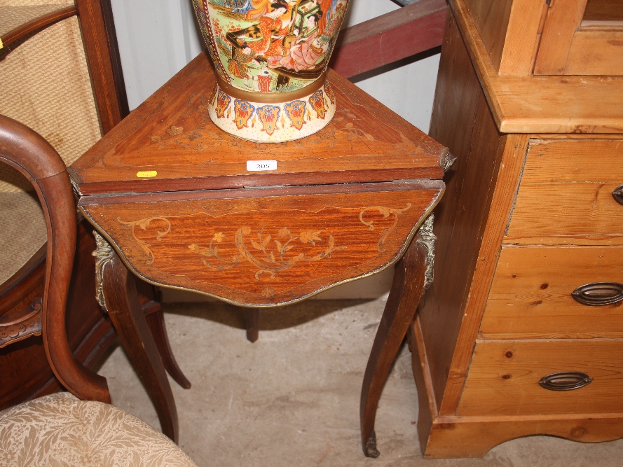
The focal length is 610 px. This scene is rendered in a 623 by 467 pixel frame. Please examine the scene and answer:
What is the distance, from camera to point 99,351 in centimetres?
135

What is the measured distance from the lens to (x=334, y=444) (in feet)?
5.04

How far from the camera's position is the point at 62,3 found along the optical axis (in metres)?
1.17

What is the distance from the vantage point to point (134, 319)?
1136 millimetres

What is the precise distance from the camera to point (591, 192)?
1.01 meters

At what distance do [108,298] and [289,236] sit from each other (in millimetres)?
350

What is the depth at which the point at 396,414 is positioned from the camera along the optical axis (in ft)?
5.29

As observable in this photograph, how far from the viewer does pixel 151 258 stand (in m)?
1.01

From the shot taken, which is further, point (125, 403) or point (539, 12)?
point (125, 403)

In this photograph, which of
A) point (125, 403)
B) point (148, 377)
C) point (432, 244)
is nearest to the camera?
point (432, 244)

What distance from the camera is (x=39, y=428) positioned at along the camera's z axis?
0.96 m

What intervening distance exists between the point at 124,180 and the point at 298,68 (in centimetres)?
32

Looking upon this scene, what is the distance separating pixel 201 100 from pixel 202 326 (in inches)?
34.8

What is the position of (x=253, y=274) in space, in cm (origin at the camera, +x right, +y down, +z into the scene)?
(-10, 7, 105)

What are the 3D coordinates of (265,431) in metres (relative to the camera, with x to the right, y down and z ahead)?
(-0.12, 0.51, 1.56)

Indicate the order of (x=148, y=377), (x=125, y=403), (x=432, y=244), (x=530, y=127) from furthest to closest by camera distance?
1. (x=125, y=403)
2. (x=148, y=377)
3. (x=432, y=244)
4. (x=530, y=127)

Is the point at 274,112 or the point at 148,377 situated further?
the point at 148,377

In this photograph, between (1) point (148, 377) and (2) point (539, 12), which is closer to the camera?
(2) point (539, 12)

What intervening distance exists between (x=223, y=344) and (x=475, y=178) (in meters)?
0.95

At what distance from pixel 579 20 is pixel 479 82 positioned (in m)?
0.18

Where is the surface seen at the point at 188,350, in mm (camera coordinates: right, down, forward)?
(-355, 337, 1752)

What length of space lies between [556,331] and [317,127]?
0.64 metres

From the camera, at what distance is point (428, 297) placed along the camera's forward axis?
1.55 meters
